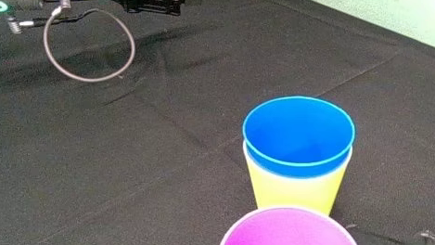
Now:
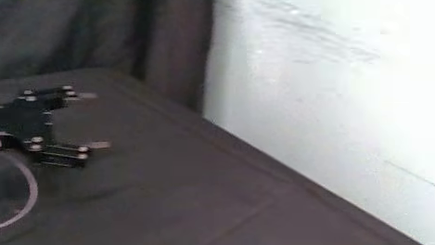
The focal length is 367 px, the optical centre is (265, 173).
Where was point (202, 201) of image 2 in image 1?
[302, 65]
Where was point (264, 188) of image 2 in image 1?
[371, 52]
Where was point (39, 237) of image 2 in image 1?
[141, 96]
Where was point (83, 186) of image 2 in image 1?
[179, 56]
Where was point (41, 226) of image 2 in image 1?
[142, 88]
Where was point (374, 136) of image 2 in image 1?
out of view
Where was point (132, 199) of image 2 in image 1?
[228, 64]
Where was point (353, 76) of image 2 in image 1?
out of view
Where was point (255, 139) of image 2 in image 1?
hidden
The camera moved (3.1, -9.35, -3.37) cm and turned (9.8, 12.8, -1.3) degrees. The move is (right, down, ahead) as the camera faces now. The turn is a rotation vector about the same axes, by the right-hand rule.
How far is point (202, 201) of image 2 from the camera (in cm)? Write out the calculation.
Match in image 1: (302, 65)
Lens distortion: small
Corrected for the turn = (302, 65) rotated by (-9.8, -12.8, 1.3) degrees = (221, 131)
Parallax in y = 131 - 201 = -70 px
Pixels from centre = 131 - 173 = -42 px
Depth = (focal length * move down - pixels from centre * move ahead) / parallax = (367 * (-9.35) - (-42) * (-3.37)) / (-70) = (-3431.45 - 141.54) / (-70) = -3572.99 / (-70) = 51.0 cm
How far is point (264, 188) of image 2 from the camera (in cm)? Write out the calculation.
Match in image 1: (371, 52)
Lens distortion: small
Corrected for the turn = (371, 52) rotated by (-9.8, -12.8, 1.3) degrees = (286, 123)
Parallax in y = 123 - 188 = -65 px
Pixels from centre = 123 - 173 = -50 px
Depth = (focal length * move down - pixels from centre * move ahead) / parallax = (367 * (-9.35) - (-50) * (-3.37)) / (-65) = (-3431.45 - 168.5) / (-65) = -3599.95 / (-65) = 55.4 cm
